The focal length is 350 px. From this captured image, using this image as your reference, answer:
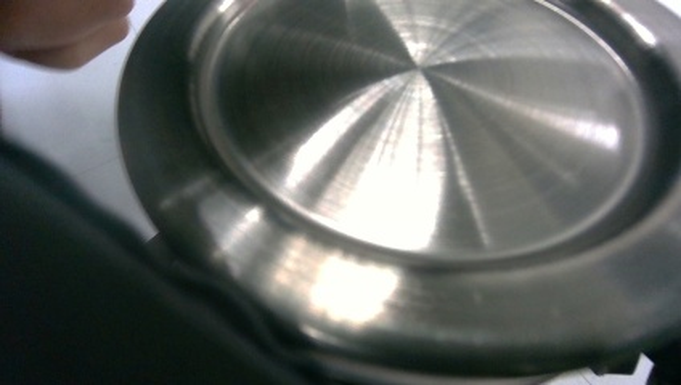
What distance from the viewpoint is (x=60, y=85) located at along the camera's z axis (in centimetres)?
25.9

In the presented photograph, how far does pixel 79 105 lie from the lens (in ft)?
0.808

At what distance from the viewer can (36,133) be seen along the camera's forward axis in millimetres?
233

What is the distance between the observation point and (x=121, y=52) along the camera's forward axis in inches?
10.88

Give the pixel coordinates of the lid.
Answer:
(416,137)

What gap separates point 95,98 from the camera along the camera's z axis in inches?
9.83

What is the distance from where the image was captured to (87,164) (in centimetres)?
21.6

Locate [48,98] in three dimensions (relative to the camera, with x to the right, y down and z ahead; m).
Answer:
(-0.211, -0.068, 0.252)

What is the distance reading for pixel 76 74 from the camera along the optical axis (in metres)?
0.266

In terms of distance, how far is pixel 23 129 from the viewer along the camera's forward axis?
236mm
